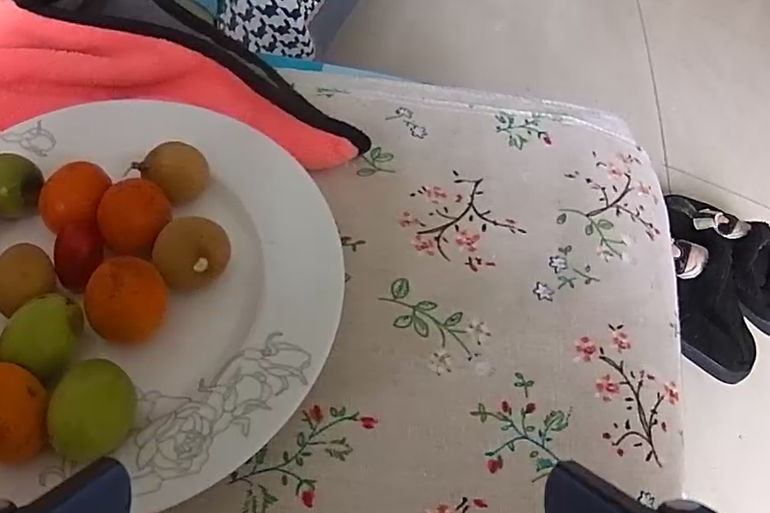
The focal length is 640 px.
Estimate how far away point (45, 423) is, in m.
0.187
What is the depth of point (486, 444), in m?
0.226
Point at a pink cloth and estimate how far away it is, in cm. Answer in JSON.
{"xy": [23, 64], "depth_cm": 28.3}
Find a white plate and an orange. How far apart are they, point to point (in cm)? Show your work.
White plate: at (238, 351), depth ≈ 22.6 cm
Orange: at (128, 293), depth ≈ 21.1 cm
Offset in the image plane ≈ 4.2 cm
Depth offset = 22.6 - 21.1 = 1.5 cm
Straight-line distance = sqrt(offset in the image plane^2 + depth offset^2) = sqrt(4.2^2 + 1.5^2) = 4.5 cm
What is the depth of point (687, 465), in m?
0.578
